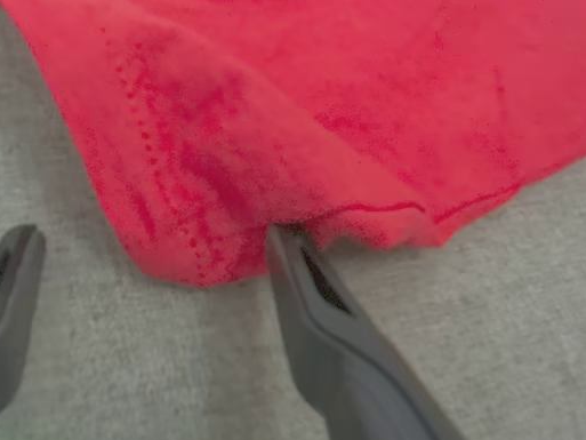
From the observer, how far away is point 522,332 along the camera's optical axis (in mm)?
139

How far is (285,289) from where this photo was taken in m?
0.09

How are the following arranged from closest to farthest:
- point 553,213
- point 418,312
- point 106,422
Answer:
1. point 106,422
2. point 418,312
3. point 553,213

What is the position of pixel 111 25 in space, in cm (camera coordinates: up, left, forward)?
(3.7, 3.4, 10.1)

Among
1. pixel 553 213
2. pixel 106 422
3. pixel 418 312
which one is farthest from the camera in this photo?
pixel 553 213

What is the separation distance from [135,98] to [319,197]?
0.04m

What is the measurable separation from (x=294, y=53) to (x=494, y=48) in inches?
2.21

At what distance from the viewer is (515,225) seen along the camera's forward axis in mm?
154

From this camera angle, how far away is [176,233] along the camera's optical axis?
101mm

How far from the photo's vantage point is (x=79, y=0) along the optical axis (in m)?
0.10

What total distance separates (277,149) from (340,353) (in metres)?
0.04

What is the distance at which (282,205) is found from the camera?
105mm

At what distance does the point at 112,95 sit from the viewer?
0.10m

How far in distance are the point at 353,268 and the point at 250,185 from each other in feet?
0.11

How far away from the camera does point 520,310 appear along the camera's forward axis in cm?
14.2

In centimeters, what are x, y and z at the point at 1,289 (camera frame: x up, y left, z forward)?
(-1.1, 4.2, 7.6)

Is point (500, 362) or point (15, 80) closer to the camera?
point (15, 80)

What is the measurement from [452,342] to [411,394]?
59 millimetres

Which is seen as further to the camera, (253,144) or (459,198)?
(459,198)

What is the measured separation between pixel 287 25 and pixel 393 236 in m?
0.06

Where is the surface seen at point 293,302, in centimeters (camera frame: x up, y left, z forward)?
(-1.2, 0.0, 8.8)

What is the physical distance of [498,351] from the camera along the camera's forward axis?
0.13 m

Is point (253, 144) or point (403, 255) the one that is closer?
point (253, 144)
